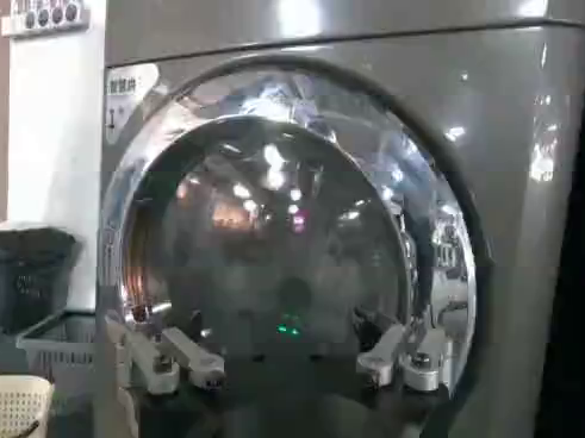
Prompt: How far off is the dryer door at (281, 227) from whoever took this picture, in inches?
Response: 21.3 inches.

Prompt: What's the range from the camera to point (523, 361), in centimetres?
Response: 43.3 centimetres.

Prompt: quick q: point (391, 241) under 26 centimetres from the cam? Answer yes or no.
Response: No.

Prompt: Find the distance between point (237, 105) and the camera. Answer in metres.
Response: 0.525 metres.

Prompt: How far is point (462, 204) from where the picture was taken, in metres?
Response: 0.439 metres.

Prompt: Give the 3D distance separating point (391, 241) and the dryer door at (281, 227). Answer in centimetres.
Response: 14.6 centimetres.

